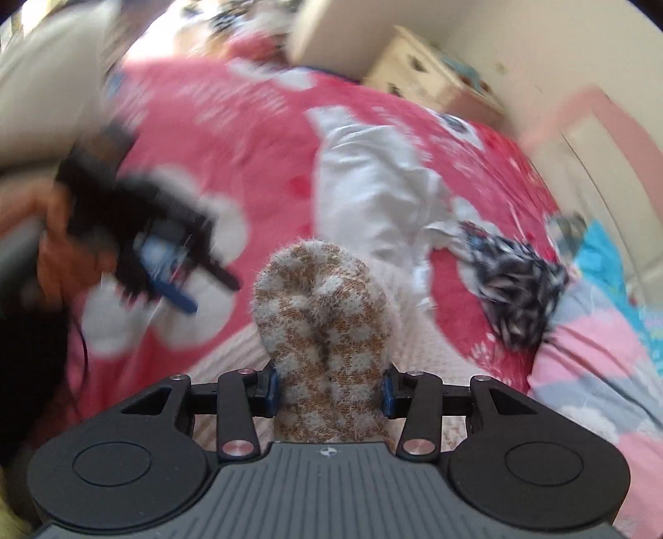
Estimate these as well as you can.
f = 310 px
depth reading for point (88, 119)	9 inches
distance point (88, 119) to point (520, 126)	61 inches
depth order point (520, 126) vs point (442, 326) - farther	Point (520, 126)
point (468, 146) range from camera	30 inches
